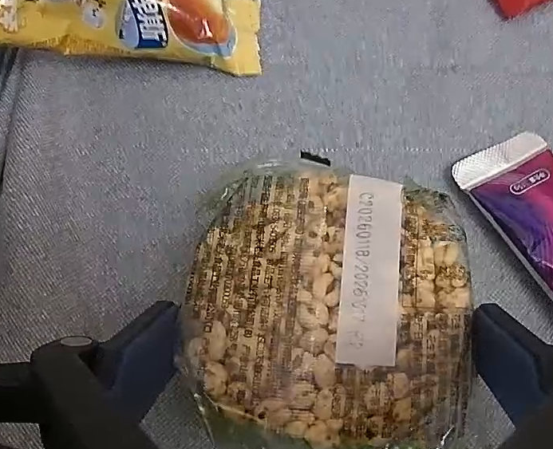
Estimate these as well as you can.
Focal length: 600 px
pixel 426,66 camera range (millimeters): 217
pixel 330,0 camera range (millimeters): 230
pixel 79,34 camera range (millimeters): 204
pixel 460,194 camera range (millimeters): 197
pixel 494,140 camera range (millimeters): 204
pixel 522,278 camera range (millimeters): 185
